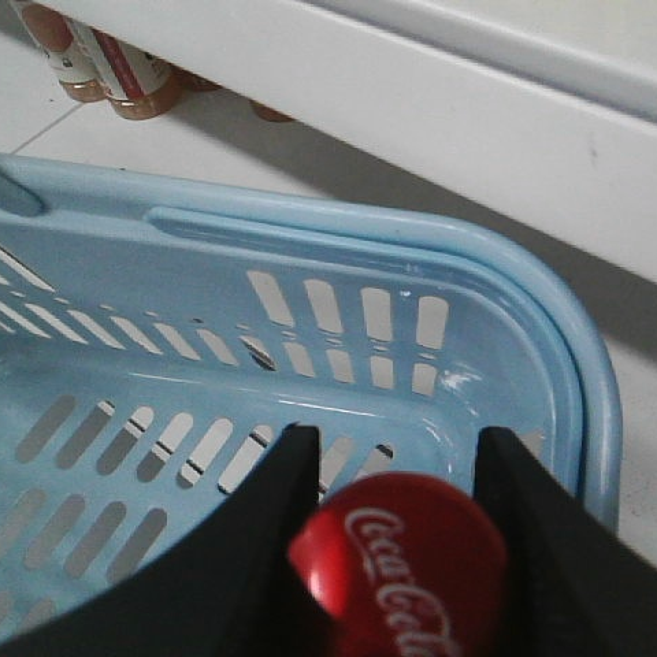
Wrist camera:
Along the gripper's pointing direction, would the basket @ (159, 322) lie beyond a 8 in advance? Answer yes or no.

no

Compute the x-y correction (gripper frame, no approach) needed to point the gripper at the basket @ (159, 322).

You'd move 99 mm to the left and 36 mm down.

